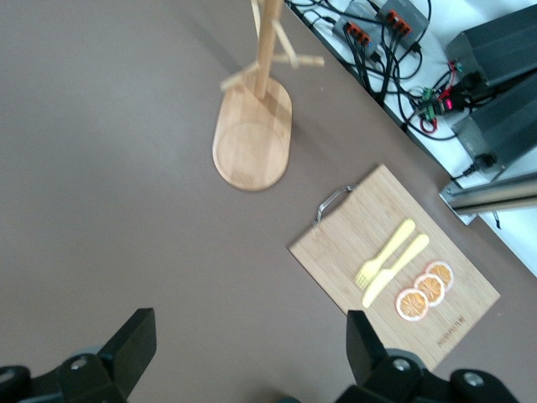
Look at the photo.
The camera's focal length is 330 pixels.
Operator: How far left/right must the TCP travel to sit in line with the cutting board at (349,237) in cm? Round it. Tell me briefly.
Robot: Looks like 15 centimetres to the right.
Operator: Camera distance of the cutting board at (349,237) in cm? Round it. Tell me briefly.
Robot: 59 centimetres, roughly.
